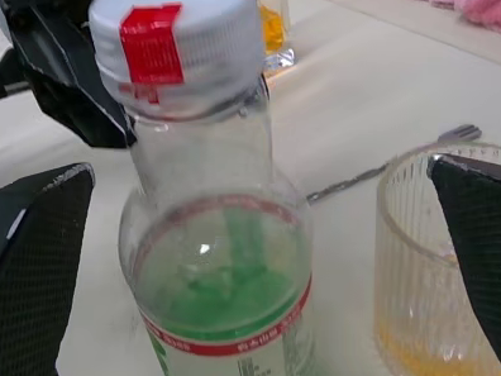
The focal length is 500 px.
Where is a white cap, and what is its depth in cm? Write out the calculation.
Pixel: (216, 29)
Edge pixels: (96, 54), (260, 30)
Apparent size = sqrt((260 - 96)^2 + (54 - 30)^2) = 166 px
Physical size ≈ 3.4 cm
Depth = focal length * physical size / apparent size = 500 * 3.4 / 166 = 10.2 cm
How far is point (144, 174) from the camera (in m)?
0.130
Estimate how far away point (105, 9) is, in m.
0.101
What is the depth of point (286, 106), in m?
0.415
